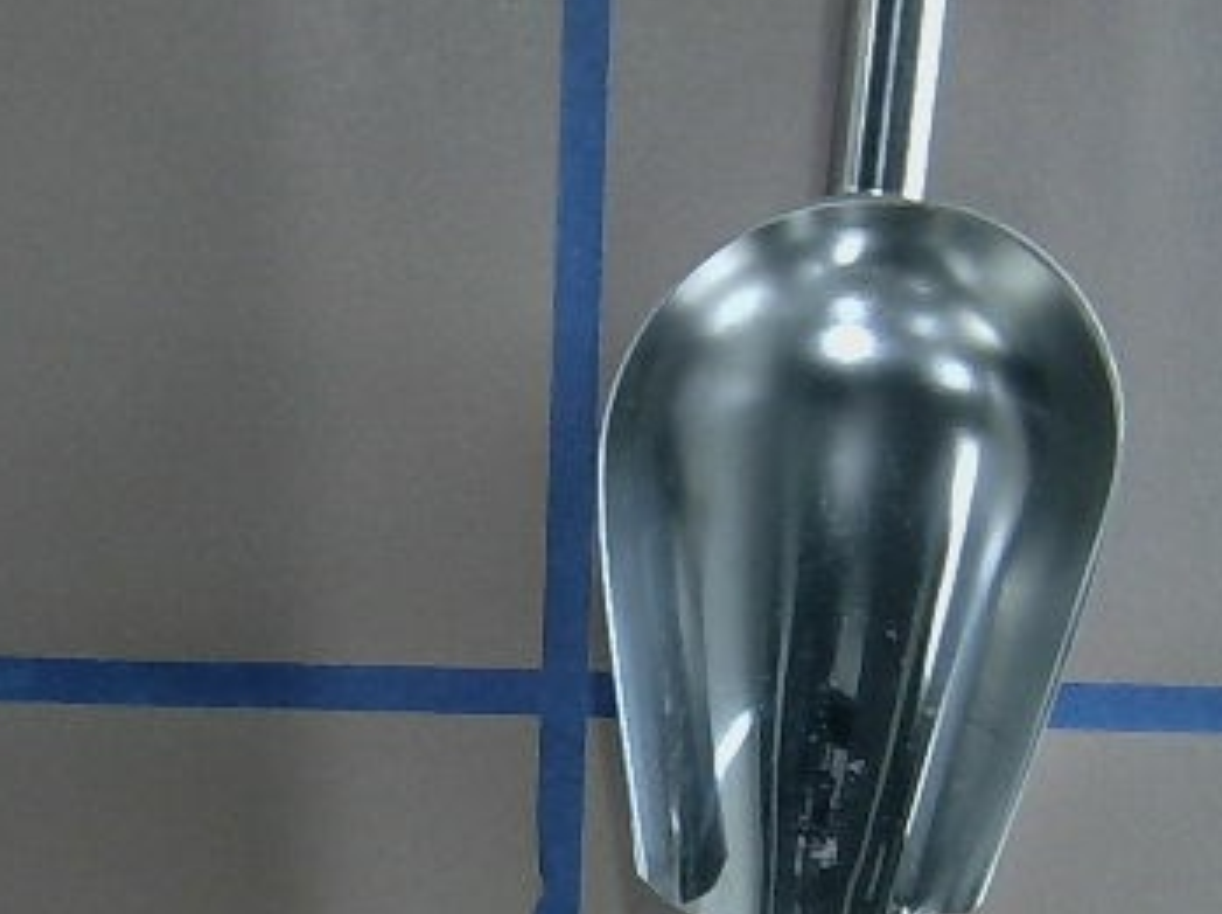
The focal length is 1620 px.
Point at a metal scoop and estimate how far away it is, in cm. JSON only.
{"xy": [856, 562], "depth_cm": 31.6}
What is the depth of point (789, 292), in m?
0.305
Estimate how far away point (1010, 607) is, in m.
0.315
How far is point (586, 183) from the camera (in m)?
0.348
